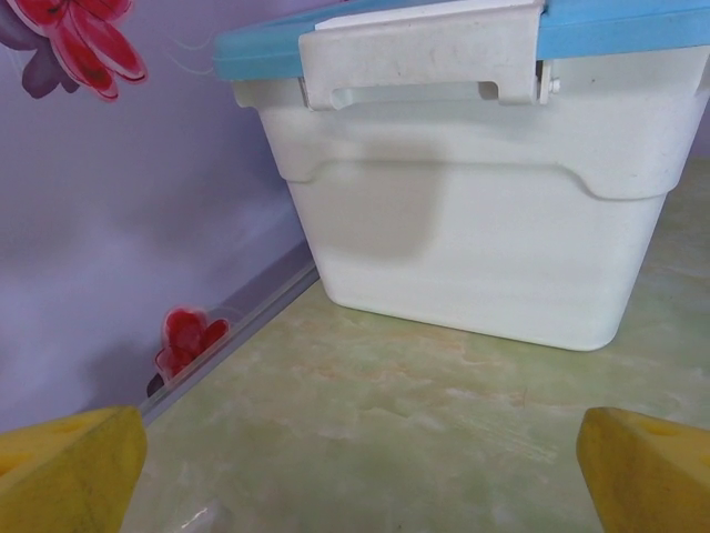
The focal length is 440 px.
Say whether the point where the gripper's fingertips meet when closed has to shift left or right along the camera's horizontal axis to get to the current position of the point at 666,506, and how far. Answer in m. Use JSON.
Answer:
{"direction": "right", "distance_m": 0.048}

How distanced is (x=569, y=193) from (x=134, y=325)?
0.292 metres

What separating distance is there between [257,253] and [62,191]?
0.165 meters

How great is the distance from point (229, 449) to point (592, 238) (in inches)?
8.28

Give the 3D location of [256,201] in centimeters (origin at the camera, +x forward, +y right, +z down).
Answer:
(38.2, -8.6, -5.7)

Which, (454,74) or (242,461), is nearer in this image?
(454,74)

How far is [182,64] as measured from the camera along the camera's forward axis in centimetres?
30.3

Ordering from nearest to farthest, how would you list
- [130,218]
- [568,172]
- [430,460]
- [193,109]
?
[568,172] → [430,460] → [130,218] → [193,109]

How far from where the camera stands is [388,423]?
229 mm

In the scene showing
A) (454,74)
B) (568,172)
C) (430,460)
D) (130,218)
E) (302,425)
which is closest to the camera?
(454,74)

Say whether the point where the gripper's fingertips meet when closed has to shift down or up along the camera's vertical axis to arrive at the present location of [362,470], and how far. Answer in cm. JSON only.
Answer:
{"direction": "down", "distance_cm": 6.9}

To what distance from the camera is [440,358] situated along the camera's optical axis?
26.3 cm

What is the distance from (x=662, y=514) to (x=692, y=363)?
0.208 metres

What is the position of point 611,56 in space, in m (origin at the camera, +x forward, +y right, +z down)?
(0.149, 0.089, -0.073)

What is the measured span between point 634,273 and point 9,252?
333 millimetres

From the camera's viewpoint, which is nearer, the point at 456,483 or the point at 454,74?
the point at 454,74

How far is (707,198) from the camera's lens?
36.4cm

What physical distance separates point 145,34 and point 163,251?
0.145 meters

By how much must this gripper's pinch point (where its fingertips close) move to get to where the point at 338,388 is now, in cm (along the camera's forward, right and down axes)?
(16.0, -1.1, 4.1)

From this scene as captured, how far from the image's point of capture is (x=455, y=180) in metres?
0.209

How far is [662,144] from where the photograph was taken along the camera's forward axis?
16.4cm

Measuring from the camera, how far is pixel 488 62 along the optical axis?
153 mm

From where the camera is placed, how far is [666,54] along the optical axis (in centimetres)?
14.3

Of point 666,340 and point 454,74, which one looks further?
point 666,340

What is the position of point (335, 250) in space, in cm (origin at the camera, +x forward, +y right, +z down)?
(27.7, -1.2, -1.0)

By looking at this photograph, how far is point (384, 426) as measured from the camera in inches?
8.99

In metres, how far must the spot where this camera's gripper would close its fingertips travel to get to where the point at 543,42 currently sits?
0.131
